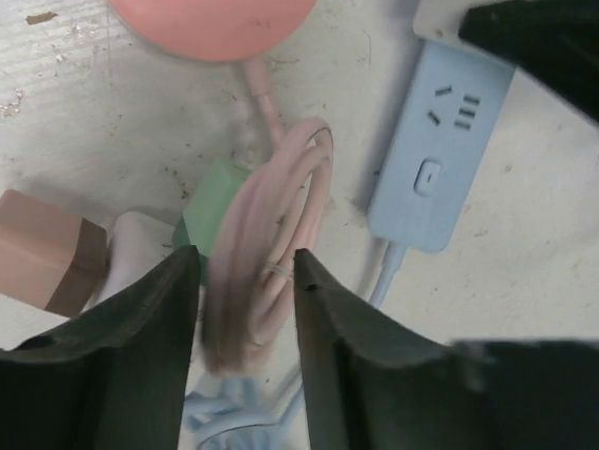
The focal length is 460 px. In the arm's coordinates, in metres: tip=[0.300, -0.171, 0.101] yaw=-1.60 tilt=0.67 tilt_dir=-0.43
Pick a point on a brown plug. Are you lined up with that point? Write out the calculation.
Brown plug: at (38, 250)
Where the gripper would land if lowered vertically: (243, 252)
Offset right in the image ≈ -0.072 m
Offset up in the image ≈ -0.009 m
Image right, in the arm's axes = (cos(yaw), sin(yaw)) = (cos(-1.60), sin(-1.60)) = (-0.029, -1.000)
Image up, in the arm's axes = (-sin(yaw), cos(yaw)) = (1.000, -0.029)
Move = offset right × image right + offset up × image up = -0.072 × (-0.029, -1.000) + (-0.009) × (1.000, -0.029) = (-0.007, 0.072) m
New position = tip + move = (0.300, -0.171) + (-0.007, 0.072) = (0.293, -0.099) m
Distance to move = √((-0.007)² + 0.072²) = 0.072 m
Lined up (within 0.02 m)? 0.072 ≥ 0.02, so no
